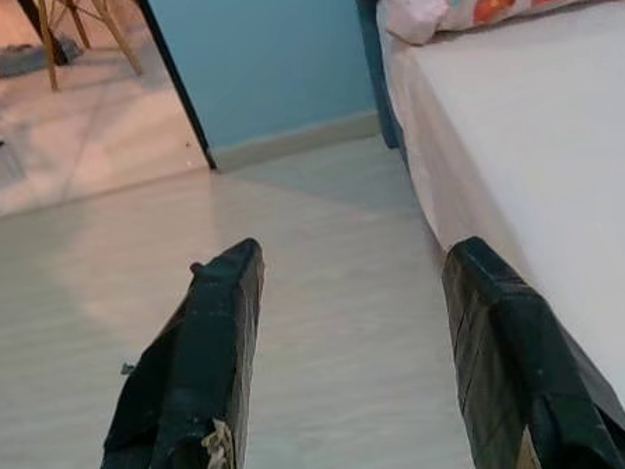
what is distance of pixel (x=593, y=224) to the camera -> About 504 mm from the camera.
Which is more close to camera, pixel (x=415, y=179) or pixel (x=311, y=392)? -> Pixel (x=415, y=179) is closest.
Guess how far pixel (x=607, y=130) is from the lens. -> I'd estimate 577 mm.
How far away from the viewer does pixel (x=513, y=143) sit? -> Around 603 mm.
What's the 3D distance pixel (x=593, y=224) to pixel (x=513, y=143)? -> approx 136 mm
